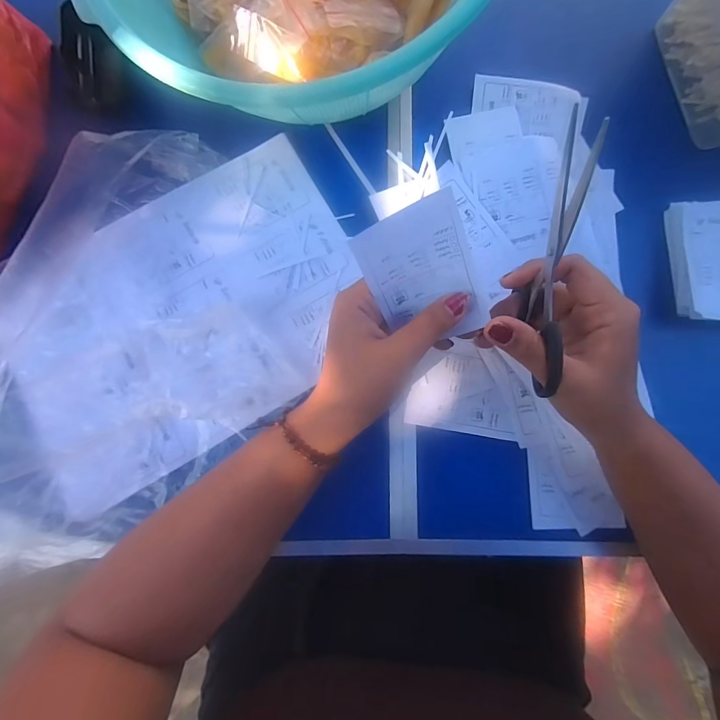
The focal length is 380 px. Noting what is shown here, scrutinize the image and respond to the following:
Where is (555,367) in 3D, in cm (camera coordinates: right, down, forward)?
(11.3, 0.4, 21.1)

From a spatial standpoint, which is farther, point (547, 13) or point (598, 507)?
point (547, 13)

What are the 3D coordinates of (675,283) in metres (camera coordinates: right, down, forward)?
(0.276, -0.067, 0.308)

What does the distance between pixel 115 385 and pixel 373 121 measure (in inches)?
12.70

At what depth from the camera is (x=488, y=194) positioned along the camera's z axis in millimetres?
318

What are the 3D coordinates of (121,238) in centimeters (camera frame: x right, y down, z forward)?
(-20.2, -10.5, 32.7)

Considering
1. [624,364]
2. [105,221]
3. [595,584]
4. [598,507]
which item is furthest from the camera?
[595,584]

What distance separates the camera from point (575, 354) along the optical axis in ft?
0.752

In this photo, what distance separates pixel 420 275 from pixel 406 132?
0.586 feet

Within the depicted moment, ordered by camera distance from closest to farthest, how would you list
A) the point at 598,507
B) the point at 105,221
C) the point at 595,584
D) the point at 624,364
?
the point at 624,364 < the point at 598,507 < the point at 105,221 < the point at 595,584

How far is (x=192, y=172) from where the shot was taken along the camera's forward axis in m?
0.332

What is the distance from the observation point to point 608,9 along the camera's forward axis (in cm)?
33.4

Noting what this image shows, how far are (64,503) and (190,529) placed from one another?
0.115 metres

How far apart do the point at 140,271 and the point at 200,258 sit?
51 mm

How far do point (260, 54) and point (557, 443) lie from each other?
15.33 inches

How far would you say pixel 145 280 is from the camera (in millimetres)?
332

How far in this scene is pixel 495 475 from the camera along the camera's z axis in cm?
31.0

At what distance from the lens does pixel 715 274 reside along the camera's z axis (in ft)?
0.964

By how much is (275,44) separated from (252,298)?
0.195m

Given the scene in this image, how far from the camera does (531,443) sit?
0.306 metres

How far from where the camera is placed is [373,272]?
0.745ft

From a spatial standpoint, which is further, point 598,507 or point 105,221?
point 105,221

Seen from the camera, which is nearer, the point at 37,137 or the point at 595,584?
the point at 37,137
